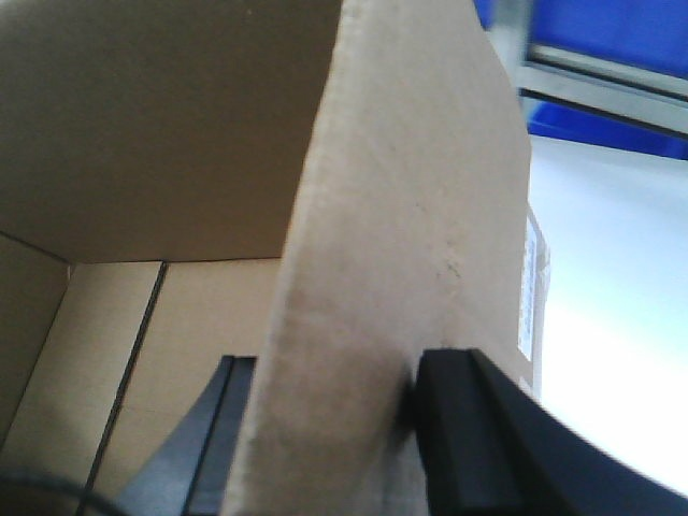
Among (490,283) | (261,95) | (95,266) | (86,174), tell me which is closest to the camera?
(490,283)

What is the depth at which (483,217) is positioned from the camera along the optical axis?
161mm

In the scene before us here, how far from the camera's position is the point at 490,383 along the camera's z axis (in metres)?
0.088

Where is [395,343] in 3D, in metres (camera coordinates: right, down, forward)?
(0.010, 0.020, 0.101)

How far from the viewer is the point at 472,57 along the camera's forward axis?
153mm

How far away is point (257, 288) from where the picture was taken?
0.385 meters

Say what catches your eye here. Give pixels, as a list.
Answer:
- silvery shelf beam (602, 74)
- small white label (529, 286)

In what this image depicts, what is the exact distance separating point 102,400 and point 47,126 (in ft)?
0.680

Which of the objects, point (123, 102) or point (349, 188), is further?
point (123, 102)

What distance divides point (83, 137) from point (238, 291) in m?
0.154

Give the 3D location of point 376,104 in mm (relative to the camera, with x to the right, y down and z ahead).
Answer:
(7, -25, 100)

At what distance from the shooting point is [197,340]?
1.256 feet

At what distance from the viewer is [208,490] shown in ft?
0.232

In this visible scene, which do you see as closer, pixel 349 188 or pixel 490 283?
pixel 349 188

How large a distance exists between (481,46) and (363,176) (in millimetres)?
89

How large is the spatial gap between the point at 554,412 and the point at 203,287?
0.388 metres

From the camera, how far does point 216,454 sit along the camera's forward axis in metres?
0.076

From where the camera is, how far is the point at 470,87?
0.494 ft
